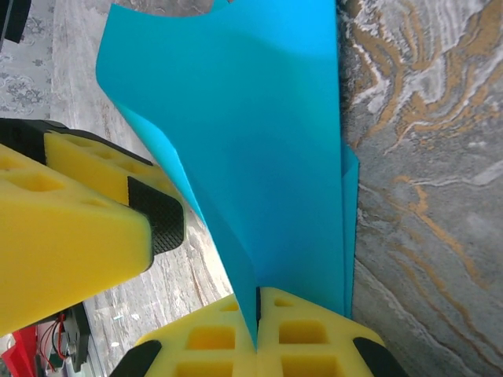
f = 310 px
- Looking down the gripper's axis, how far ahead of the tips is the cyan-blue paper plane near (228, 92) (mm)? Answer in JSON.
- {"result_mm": 41}
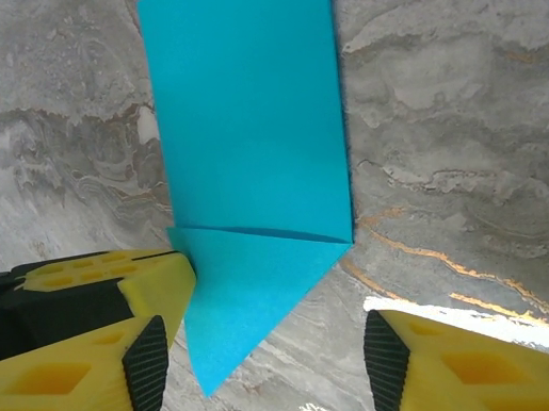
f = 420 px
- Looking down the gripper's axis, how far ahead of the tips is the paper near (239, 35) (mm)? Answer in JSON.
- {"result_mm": 81}
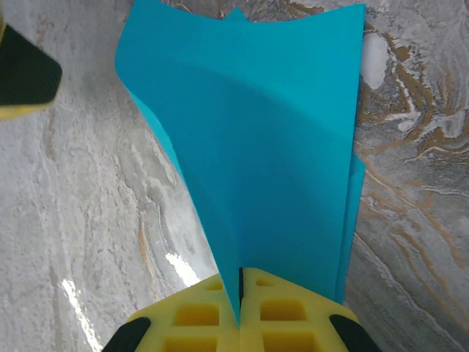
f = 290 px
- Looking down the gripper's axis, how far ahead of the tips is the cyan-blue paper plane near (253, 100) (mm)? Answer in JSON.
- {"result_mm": 44}
